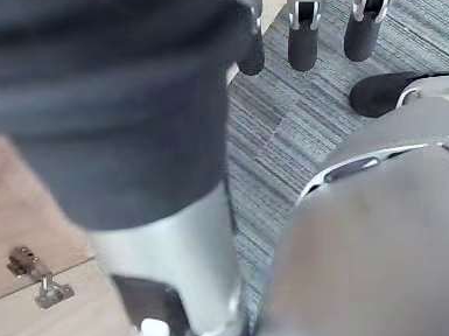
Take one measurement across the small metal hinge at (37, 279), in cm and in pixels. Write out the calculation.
Actual size ≈ 10.2 cm
Edges: (10, 252), (59, 301)
Size in pixels = √((59 - 10)² + (301 - 252)²) = 69 px
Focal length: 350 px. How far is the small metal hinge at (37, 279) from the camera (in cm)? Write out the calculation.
Distance from the camera = focal length × actual size / size in pixels = 350 × 10.2 / 69 = 51.7 cm
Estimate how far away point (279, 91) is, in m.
0.611
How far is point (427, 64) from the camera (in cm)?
55.9
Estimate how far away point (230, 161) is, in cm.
63.2
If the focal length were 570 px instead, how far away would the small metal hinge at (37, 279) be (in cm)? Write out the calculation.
Distance from the camera = focal length × actual size / size in pixels = 570 × 10.2 / 69 = 84.3 cm
